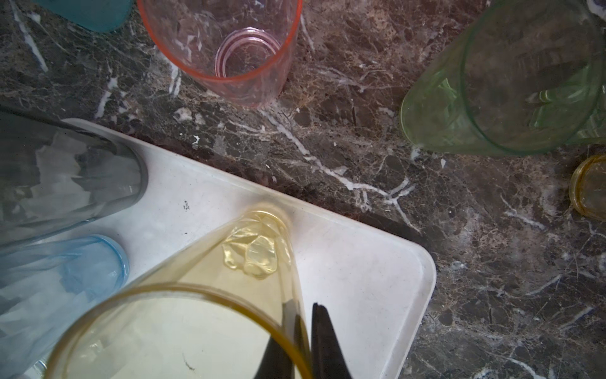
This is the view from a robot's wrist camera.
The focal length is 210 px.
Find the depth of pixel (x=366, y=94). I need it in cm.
20.3
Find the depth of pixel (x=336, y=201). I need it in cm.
21.2
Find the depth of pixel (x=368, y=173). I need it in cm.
21.1
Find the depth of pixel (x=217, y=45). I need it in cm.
19.3
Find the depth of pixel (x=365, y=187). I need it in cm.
21.2
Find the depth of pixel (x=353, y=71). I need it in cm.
20.0
